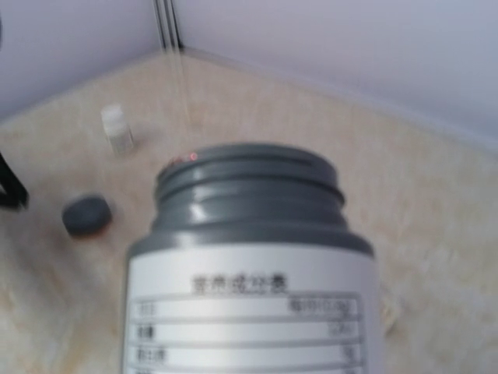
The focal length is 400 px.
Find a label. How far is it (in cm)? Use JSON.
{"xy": [237, 308], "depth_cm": 5.5}
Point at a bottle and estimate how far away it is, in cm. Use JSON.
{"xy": [117, 128], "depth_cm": 49.2}
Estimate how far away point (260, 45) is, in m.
0.722
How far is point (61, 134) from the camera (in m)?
0.591
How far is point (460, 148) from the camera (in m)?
0.465
